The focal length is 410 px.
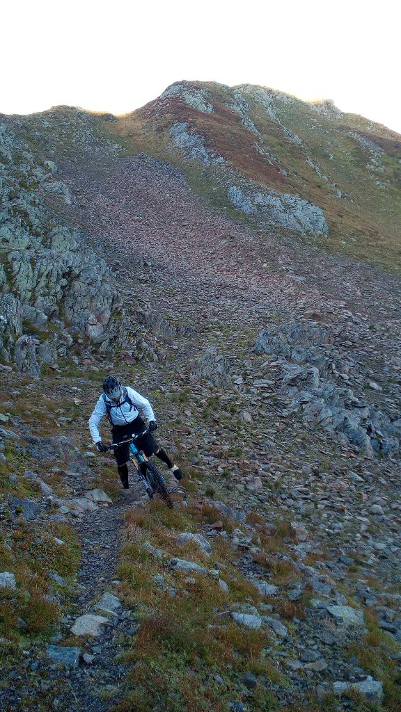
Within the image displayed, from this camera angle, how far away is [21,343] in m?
14.6

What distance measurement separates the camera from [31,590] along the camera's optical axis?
17.1 ft

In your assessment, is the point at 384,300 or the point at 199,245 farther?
the point at 199,245

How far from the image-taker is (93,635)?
16.4 ft

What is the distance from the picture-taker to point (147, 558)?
6.59 metres

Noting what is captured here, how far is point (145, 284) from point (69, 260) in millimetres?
6065

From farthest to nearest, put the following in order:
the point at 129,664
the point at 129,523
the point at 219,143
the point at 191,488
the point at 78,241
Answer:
1. the point at 219,143
2. the point at 78,241
3. the point at 191,488
4. the point at 129,523
5. the point at 129,664

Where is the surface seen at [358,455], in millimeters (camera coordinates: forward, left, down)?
(13492, -5172, 3277)

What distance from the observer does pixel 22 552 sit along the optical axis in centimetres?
589

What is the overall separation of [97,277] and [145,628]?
1702cm

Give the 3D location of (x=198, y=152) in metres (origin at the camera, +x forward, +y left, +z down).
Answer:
(51.62, 0.31, -25.56)

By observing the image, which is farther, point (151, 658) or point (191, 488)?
point (191, 488)

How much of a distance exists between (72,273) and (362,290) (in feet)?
63.6

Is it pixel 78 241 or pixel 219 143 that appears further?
pixel 219 143

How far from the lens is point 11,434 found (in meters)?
9.40

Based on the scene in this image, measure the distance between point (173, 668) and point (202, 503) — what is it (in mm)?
4737

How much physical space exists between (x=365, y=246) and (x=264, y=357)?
28217 mm

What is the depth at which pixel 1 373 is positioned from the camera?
1304 cm

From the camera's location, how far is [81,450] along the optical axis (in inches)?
408

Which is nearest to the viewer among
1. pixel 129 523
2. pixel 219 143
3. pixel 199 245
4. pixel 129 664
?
pixel 129 664

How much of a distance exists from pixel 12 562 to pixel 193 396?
407 inches

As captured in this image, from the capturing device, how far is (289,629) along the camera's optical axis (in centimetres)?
634

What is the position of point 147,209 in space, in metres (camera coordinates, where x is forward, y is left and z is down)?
(39.34, 5.09, -14.02)
